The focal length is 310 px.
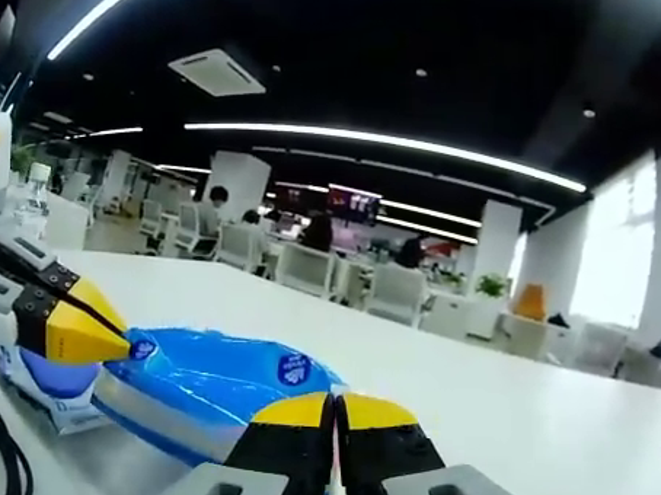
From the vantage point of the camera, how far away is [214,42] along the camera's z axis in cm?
274.8

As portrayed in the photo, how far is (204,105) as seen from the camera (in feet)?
13.57

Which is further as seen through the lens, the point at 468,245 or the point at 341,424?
the point at 468,245

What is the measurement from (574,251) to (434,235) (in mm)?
2436

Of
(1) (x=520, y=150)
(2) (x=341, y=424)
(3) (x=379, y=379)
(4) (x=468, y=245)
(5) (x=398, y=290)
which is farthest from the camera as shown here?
(4) (x=468, y=245)

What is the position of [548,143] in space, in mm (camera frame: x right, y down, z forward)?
(2782, -1360, 3106)

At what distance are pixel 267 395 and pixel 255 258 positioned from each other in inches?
121.93

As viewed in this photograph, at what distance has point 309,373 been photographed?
13.8cm

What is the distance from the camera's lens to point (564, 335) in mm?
2507

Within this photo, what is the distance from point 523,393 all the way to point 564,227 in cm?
520.1

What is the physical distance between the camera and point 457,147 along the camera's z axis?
3.82 meters

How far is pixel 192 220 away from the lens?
10.884 feet

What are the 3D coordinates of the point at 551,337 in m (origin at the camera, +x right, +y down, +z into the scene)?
(2.350, 0.932, 2.597)

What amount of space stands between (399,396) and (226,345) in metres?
0.31

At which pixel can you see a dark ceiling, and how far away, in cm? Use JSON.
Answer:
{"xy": [446, 32], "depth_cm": 215.1}

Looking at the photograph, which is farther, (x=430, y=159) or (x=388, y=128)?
(x=430, y=159)

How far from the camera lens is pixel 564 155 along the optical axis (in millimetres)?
3154

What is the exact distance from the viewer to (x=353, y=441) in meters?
0.07
